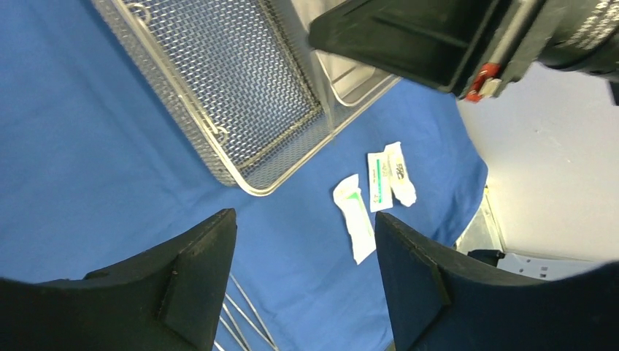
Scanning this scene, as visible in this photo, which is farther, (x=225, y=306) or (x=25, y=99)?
(x=225, y=306)

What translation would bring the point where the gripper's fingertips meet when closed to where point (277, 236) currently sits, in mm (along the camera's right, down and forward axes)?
(-37, 55, 241)

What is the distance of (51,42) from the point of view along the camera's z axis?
255mm

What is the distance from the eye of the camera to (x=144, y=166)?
0.979ft

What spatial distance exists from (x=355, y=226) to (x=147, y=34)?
35.3cm

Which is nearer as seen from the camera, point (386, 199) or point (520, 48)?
point (520, 48)

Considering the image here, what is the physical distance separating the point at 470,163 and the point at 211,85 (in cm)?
59.0

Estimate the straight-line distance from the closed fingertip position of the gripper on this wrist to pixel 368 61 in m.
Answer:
0.09

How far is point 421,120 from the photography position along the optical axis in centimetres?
59.2

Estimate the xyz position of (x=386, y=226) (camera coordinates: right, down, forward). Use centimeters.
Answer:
(3.0, 1.9, 12.4)

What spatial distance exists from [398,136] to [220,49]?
0.33 m

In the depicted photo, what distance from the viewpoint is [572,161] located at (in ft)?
2.05

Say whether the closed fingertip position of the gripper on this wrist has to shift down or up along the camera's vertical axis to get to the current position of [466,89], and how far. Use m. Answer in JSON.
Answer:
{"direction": "up", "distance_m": 0.061}

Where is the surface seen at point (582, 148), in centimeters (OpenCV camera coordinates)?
(52.6, -5.5, 59.9)

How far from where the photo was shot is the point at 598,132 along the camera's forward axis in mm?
569

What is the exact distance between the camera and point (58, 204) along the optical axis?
0.26 m

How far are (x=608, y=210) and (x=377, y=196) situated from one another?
0.52 meters

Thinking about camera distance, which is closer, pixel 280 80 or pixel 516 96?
pixel 280 80

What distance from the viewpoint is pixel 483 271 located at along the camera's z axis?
75 millimetres

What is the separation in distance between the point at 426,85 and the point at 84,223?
0.945ft

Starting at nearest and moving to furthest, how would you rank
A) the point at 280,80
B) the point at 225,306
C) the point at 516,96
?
the point at 225,306, the point at 280,80, the point at 516,96

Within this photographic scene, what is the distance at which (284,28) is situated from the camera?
390 mm

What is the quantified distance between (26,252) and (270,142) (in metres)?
0.25

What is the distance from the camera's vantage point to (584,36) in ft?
0.47

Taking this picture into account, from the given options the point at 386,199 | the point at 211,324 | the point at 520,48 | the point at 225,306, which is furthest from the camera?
the point at 386,199

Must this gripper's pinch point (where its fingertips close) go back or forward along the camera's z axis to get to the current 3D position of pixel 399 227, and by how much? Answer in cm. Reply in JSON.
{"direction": "back", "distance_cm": 3.5}

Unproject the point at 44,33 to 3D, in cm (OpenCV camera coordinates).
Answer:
(-21.5, -11.7, 25.3)
